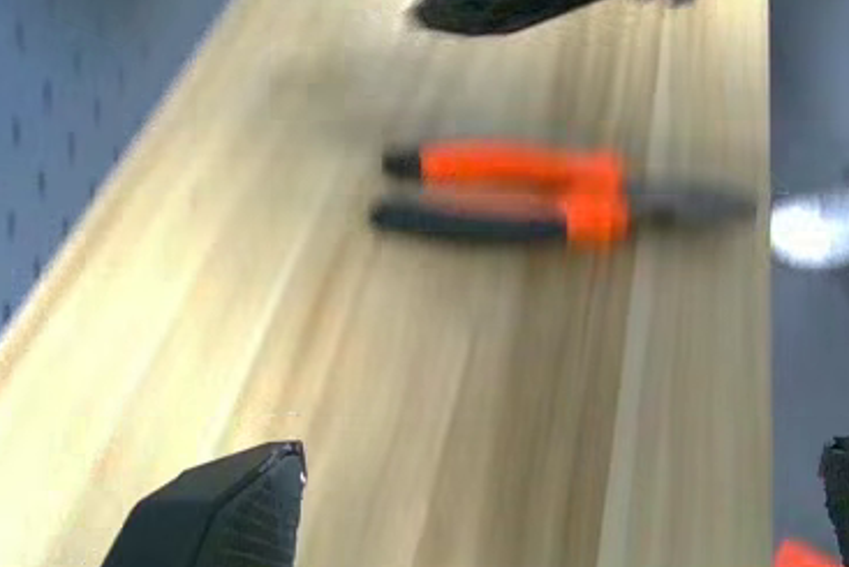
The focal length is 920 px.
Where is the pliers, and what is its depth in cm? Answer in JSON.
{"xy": [577, 200], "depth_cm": 36.9}
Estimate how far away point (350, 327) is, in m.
0.338
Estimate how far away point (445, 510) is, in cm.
29.1
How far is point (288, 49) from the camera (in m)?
0.450
